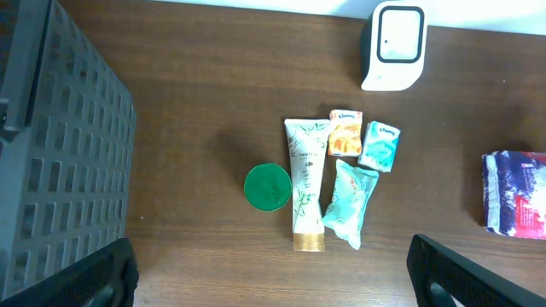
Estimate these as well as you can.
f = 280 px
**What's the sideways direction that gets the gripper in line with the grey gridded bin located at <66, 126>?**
left

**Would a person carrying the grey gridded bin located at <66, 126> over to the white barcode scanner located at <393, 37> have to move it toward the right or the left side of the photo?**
right

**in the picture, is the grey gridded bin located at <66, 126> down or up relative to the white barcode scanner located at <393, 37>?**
down

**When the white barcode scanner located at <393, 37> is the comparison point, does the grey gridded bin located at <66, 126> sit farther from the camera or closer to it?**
closer

